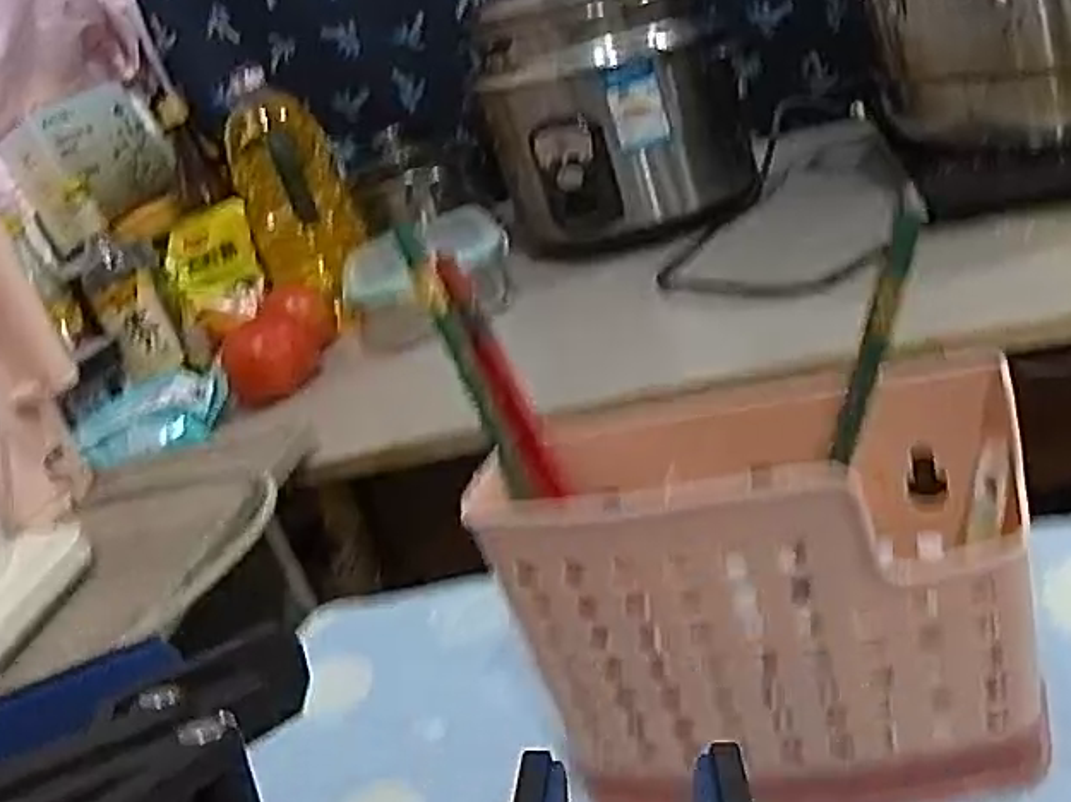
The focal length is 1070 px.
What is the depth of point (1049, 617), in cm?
44.6
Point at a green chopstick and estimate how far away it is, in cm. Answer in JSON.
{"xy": [890, 288], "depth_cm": 29.2}
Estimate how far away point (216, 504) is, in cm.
67.8
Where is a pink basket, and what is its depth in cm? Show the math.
Location: (718, 583)
Edges: (527, 639), (1027, 565)
Apparent span = √((1027 - 527)² + (639 - 565)²) = 505 px
True span ≈ 18.0 cm
Distance from the camera = focal length · true span / apparent span = 1070 · 18.0 / 505 = 38.1 cm
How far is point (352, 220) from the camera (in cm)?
104.8
